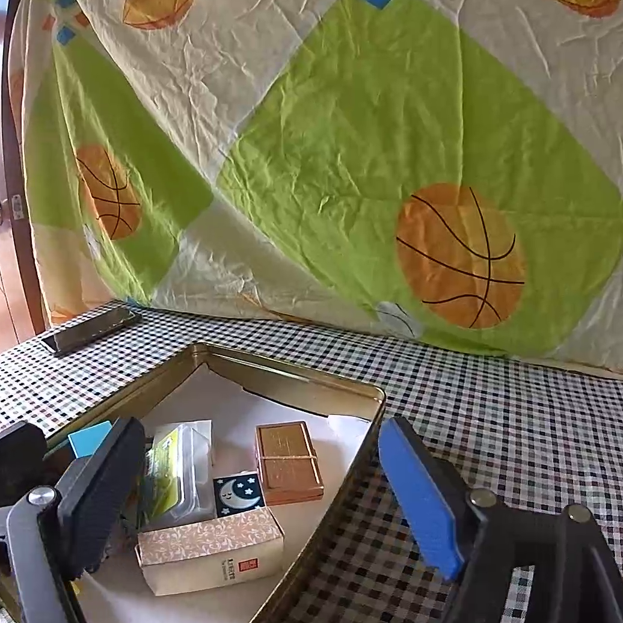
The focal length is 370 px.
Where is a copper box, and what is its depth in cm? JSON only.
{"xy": [288, 462], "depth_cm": 25.3}
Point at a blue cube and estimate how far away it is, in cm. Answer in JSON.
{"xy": [89, 438], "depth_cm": 21.1}
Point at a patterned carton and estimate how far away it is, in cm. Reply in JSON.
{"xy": [211, 549], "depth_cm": 15.8}
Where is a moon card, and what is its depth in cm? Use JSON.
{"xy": [237, 495], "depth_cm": 20.7}
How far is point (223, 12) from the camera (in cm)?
34.2
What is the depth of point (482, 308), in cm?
35.6
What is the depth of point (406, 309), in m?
0.409
